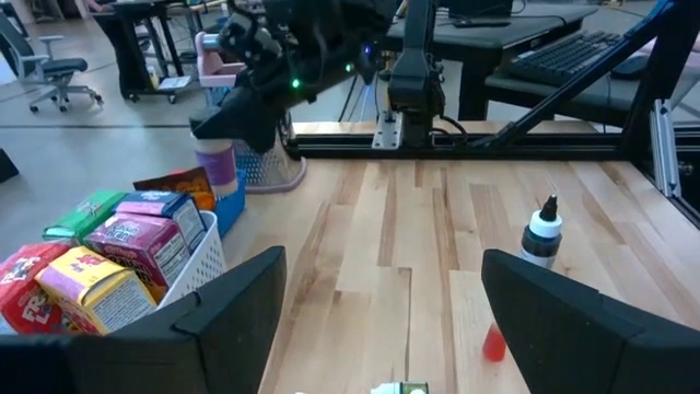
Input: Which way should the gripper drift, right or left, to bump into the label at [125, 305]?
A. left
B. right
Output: A
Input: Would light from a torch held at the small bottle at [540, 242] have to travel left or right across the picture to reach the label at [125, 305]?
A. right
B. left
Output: B
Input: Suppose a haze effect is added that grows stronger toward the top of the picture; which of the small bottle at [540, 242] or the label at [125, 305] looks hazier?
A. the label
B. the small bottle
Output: B
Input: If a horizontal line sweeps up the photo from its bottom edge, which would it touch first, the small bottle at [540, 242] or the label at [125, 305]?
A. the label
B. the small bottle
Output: A
